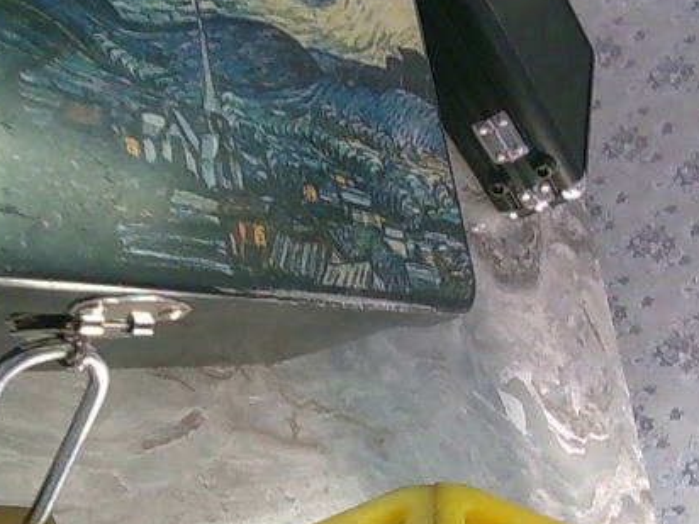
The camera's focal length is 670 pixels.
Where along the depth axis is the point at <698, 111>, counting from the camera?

Approximately 66 centimeters.

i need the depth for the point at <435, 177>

Approximately 21 centimeters.

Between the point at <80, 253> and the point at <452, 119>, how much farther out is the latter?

Approximately 30 centimeters.

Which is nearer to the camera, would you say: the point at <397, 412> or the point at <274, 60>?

The point at <274, 60>.

